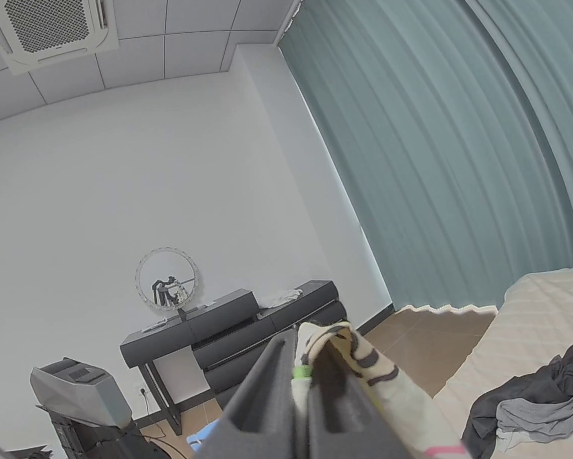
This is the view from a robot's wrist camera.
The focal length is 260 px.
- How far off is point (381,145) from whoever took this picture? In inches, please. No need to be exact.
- about 70 inches
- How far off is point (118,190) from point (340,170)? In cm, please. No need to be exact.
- about 194 centimetres
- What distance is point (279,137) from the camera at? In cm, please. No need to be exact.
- about 214 centimetres
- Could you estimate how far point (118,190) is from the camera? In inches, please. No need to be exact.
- about 76 inches
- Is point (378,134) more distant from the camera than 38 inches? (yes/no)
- yes
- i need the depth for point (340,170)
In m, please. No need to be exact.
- about 2.25 metres
